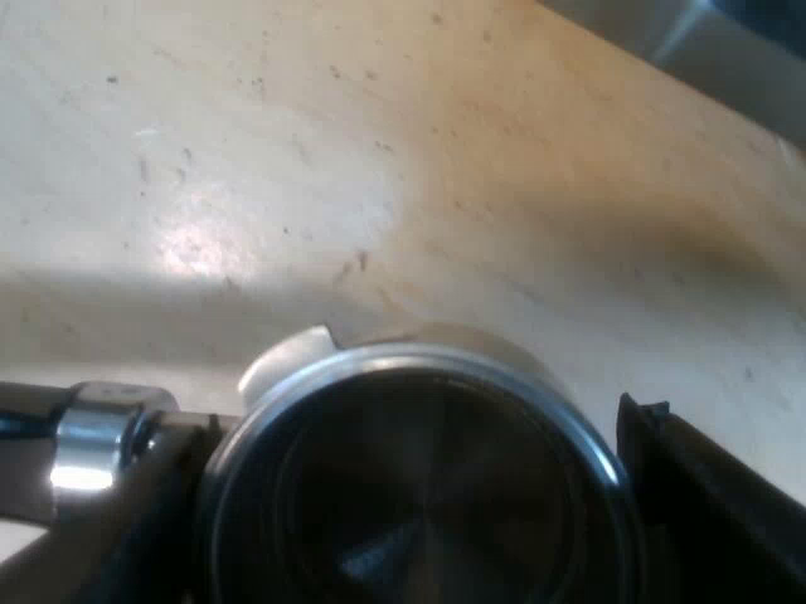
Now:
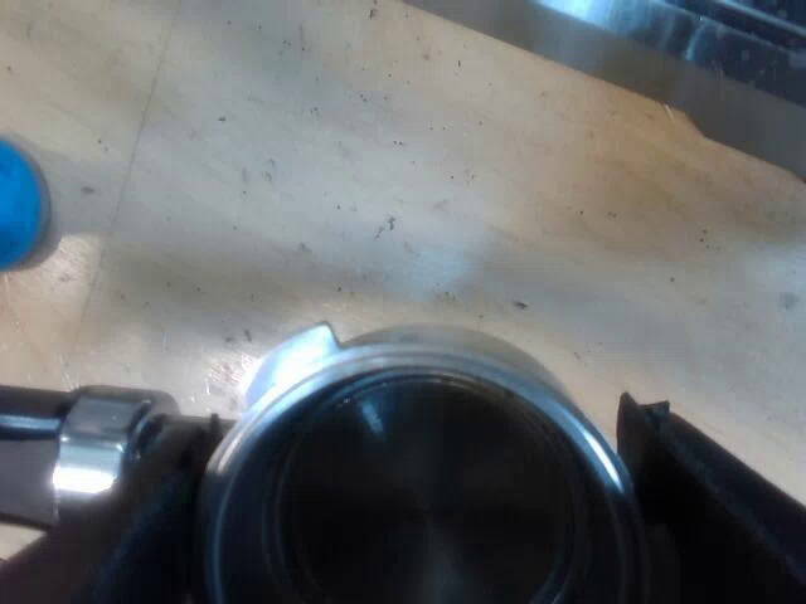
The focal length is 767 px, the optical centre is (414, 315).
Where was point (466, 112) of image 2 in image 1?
[487, 111]
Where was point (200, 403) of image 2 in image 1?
hidden
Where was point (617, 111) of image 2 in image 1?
[709, 134]
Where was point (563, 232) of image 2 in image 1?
[608, 297]
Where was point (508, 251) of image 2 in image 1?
[527, 316]
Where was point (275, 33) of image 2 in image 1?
out of view
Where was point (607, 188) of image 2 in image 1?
[679, 242]
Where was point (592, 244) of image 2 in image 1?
[647, 319]
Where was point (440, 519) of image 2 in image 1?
moved
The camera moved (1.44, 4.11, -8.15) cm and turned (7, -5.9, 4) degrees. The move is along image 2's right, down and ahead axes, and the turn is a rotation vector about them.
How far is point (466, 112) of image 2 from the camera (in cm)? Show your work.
Same point in image 1: (487, 111)
Lens distortion: small
Corrected for the turn = (487, 111) rotated by (-7, 5.9, -4) degrees = (554, 199)
Parallax in x = 554 - 466 = 88 px
Pixels from centre = 554 - 414 = 140 px
Depth = (focal length × move right - pixels from centre × move ahead) / parallax = (767 × 1.44 - 140 × (-8.15)) / 88 = (1104.48 - (-1141)) / 88 = 2245.48 / 88 = 25.5 cm
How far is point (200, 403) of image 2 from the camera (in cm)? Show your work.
Same point in image 1: hidden, so can't triangulate
Estimated depth ≈ 27.9 cm
